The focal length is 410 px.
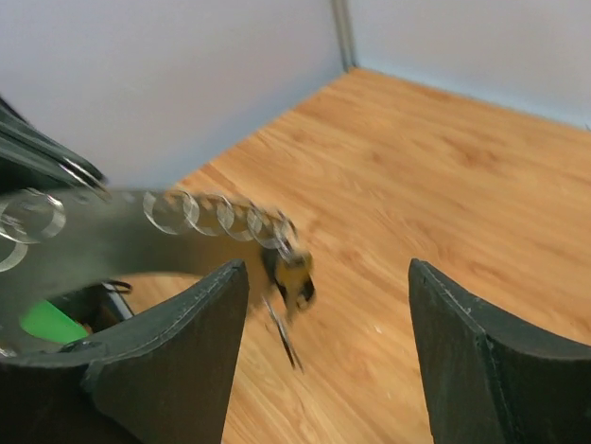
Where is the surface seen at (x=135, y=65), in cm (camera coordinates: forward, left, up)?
(73.2, 27.9, 27.5)

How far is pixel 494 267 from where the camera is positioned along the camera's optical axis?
499 mm

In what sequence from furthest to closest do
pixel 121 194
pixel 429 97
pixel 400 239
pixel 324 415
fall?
1. pixel 429 97
2. pixel 400 239
3. pixel 324 415
4. pixel 121 194

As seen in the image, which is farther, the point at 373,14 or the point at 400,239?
the point at 373,14

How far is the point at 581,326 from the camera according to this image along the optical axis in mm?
419

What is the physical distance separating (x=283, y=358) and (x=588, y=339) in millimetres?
340

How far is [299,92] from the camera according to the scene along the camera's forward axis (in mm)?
969

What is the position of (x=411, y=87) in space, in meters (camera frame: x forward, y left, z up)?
(0.850, -0.251, 0.288)

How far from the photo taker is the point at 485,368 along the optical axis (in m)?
0.07

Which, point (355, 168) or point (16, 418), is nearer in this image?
point (16, 418)

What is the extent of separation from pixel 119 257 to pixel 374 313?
0.38m

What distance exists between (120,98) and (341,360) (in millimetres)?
590

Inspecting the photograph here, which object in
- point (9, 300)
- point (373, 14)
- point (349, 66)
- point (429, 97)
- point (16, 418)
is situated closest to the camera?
point (16, 418)

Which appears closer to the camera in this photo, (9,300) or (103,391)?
(103,391)

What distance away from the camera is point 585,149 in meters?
0.60

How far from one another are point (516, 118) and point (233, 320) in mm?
733

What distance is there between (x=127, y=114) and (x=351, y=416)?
63.7 centimetres

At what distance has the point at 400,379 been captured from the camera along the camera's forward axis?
0.44 m

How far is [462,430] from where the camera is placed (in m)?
0.08

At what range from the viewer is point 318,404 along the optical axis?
17.36 inches

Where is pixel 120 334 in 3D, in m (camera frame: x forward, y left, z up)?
(0.083, 0.034, -0.022)

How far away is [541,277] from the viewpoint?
0.47 meters

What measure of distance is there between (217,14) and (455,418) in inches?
32.96
